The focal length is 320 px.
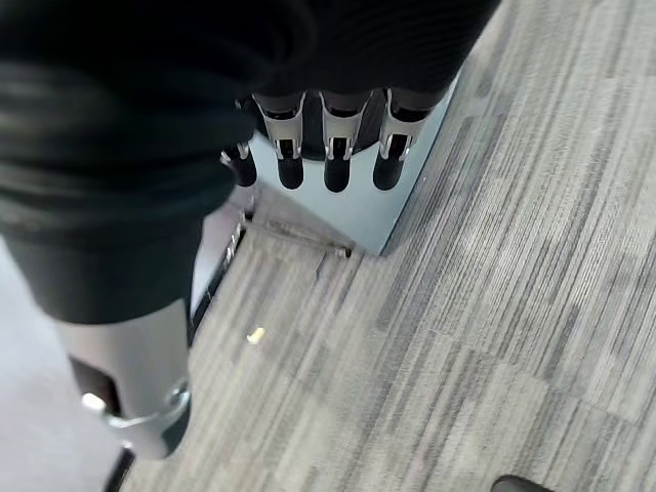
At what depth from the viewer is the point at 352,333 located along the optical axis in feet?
2.46

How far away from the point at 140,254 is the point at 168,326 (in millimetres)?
21

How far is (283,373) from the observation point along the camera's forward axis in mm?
832

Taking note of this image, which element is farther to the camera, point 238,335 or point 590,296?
point 238,335

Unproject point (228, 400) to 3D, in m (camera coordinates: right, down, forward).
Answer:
(-0.238, 0.390, 0.913)

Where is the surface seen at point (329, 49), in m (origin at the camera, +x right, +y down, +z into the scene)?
(0.004, -0.046, 0.070)

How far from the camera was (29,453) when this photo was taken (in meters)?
0.82

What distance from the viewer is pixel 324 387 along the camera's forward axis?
0.75 meters

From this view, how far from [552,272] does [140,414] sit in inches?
25.84

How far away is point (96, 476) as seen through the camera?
985 mm

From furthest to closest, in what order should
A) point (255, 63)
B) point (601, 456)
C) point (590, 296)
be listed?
point (590, 296) > point (601, 456) > point (255, 63)

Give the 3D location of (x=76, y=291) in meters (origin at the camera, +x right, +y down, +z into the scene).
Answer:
(-0.044, 0.006, 0.061)

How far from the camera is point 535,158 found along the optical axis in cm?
62.1

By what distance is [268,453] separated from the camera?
0.79 meters

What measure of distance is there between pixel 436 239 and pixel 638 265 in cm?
31.4

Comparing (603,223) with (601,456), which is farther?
(603,223)

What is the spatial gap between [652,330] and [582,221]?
0.19 meters

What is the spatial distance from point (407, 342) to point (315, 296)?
271 mm

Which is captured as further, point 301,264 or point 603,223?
point 301,264

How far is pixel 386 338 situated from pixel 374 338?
0.093 feet

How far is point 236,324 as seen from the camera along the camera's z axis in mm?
986

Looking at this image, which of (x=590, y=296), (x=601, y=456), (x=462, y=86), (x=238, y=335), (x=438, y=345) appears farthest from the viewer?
(x=238, y=335)

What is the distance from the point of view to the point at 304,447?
73.4cm
